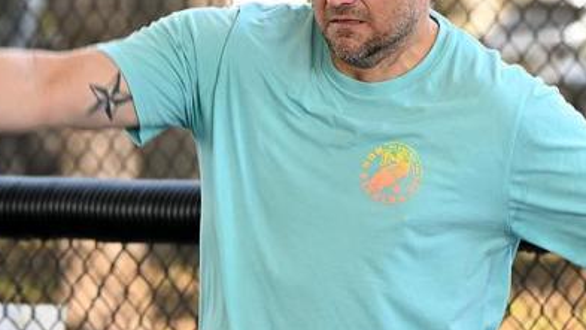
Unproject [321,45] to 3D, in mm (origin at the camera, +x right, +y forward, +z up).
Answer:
(50, 7309, 212)

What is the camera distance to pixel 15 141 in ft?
80.5

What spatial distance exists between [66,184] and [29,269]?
7.73 m

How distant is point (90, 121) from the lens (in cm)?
739

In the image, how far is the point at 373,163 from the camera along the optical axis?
7006 millimetres

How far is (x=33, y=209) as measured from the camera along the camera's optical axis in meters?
9.59

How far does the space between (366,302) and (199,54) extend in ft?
2.24

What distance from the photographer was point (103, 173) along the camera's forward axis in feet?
63.6

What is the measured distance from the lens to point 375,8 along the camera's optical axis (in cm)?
700

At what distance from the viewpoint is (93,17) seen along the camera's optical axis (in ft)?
66.1

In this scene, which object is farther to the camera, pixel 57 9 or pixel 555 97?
pixel 57 9

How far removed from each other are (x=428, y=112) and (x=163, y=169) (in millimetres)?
12859

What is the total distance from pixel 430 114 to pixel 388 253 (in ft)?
0.83

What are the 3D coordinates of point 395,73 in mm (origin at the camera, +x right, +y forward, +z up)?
(179, 7180, 159)

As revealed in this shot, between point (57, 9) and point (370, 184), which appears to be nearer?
point (370, 184)

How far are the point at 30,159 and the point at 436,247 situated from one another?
53.5 feet

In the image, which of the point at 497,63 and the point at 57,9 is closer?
the point at 497,63

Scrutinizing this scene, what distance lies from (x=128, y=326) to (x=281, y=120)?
8880mm

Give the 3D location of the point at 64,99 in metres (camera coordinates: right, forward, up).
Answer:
(-0.40, 7.29, 0.12)

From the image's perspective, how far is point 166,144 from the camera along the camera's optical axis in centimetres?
1998

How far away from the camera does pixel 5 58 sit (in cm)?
715
